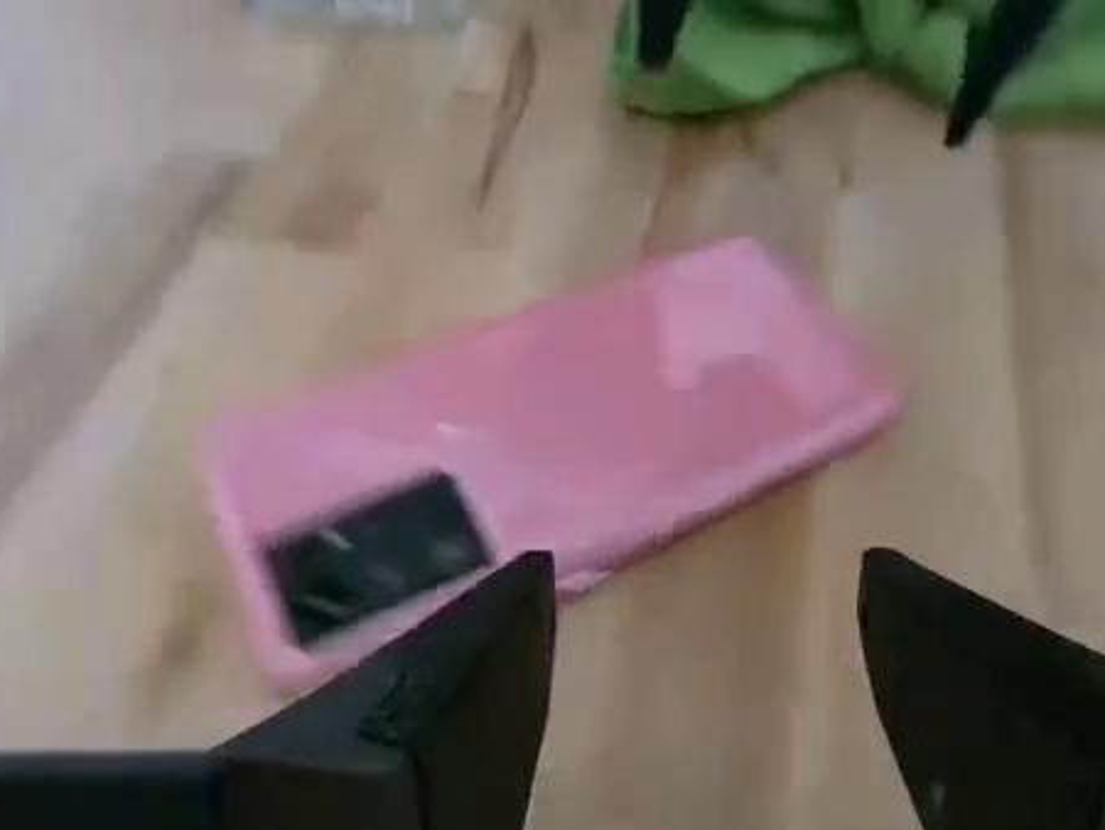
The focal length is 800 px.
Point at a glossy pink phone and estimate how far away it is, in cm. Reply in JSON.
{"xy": [580, 426], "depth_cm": 19.2}
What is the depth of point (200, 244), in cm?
21.4
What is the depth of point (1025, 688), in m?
0.07
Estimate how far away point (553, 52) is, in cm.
28.2
